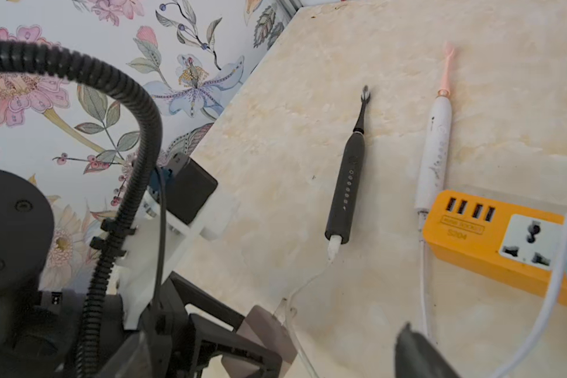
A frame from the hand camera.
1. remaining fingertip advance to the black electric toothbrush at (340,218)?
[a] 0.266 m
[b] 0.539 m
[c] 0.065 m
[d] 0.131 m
a
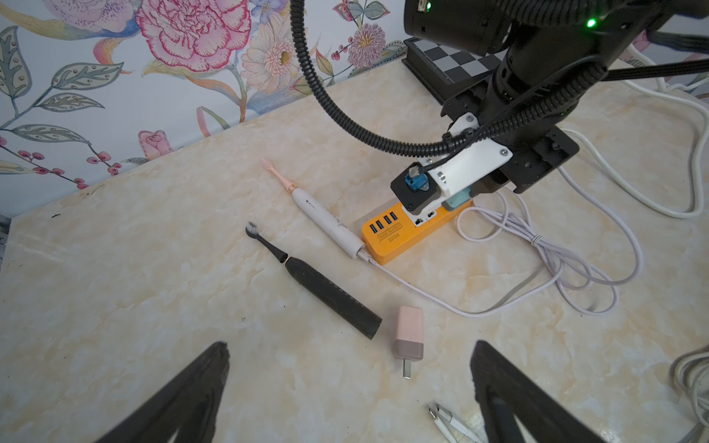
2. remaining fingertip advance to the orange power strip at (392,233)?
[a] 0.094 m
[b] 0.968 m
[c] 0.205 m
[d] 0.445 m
c
